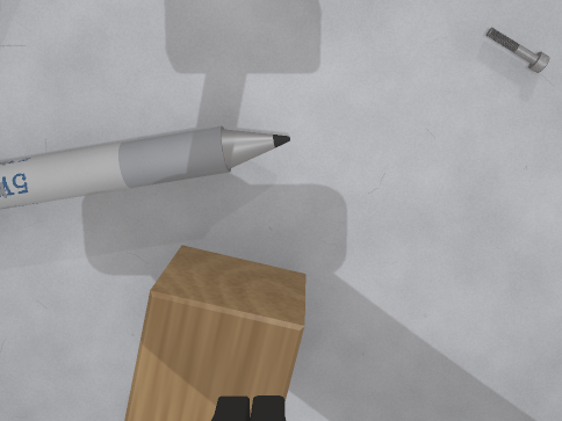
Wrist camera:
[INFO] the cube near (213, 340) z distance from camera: 207 mm
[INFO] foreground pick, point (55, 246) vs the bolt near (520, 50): the bolt near (520, 50)
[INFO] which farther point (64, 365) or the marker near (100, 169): point (64, 365)
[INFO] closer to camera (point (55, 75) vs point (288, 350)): point (288, 350)
